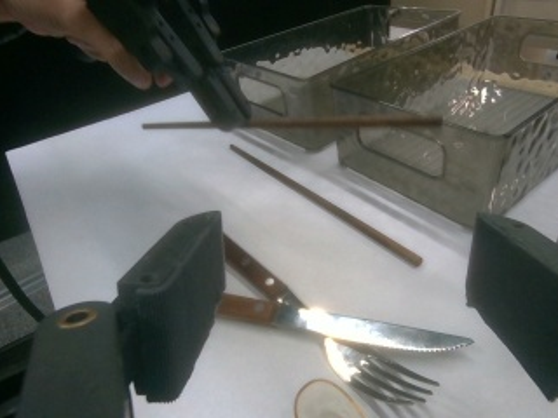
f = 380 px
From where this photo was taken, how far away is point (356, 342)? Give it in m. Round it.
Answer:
0.21 metres.
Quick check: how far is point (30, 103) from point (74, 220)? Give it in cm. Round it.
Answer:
96 centimetres.
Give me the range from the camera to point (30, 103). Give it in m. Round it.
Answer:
1.12 metres.
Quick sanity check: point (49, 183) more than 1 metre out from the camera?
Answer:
No.
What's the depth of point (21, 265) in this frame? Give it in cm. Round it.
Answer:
132 centimetres.
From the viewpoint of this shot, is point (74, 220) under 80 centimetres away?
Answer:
Yes.
